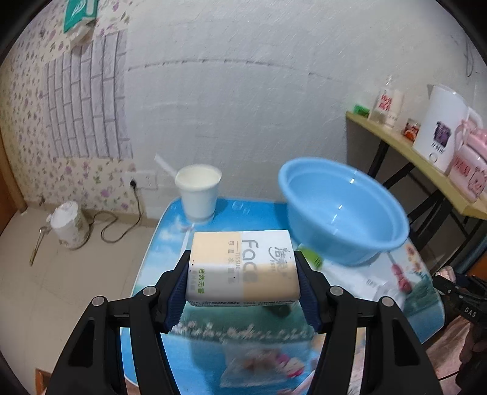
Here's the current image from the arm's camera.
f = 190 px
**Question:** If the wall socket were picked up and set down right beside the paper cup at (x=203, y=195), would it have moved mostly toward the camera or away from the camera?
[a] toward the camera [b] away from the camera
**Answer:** a

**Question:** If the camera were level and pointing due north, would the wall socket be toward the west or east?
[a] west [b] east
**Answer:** a

